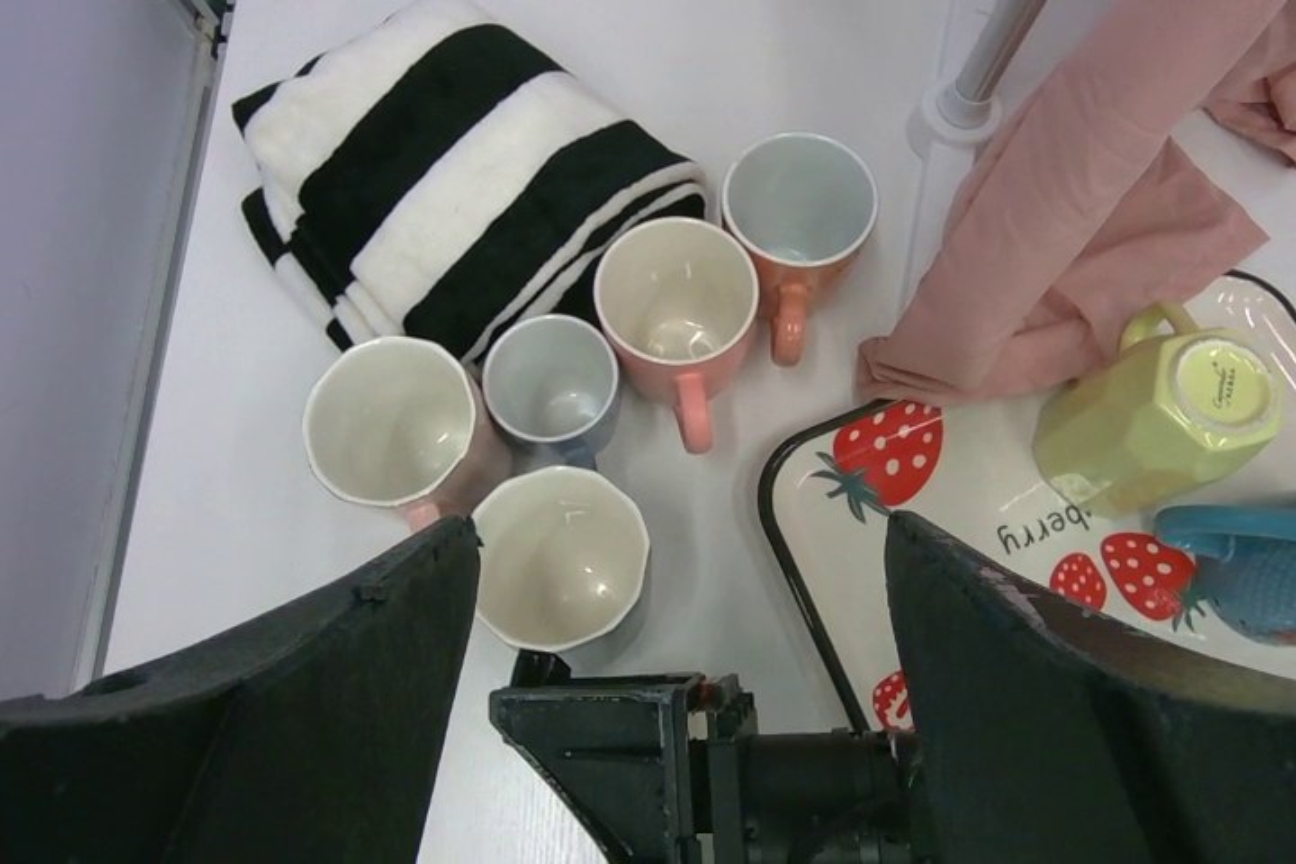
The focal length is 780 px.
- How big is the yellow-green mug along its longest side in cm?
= 12.2
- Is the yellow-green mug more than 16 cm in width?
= no
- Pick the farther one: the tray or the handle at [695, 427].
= tray
